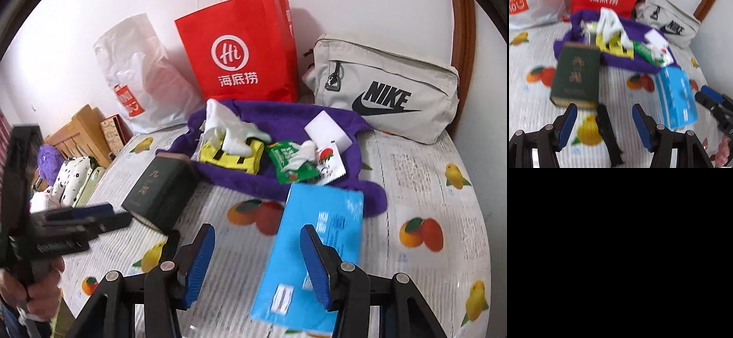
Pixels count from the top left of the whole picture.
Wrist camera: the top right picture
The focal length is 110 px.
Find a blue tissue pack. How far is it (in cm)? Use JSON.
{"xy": [676, 94], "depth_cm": 21.0}
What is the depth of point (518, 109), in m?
0.173
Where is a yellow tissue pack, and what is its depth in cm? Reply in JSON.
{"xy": [615, 45], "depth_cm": 28.8}
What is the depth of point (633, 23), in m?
0.369
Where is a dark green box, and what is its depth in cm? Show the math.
Location: (576, 76)
Edge pixels: (555, 73), (599, 78)
Span in pixels = √((599 − 555)² + (78 − 73)²) = 44 px
Actual span ≈ 7.5 cm
Depth = focal length × actual span / span in pixels = 110 × 7.5 / 44 = 18.8 cm
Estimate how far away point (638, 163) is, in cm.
16.8
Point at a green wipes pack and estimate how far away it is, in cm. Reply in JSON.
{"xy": [646, 53], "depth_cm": 29.3}
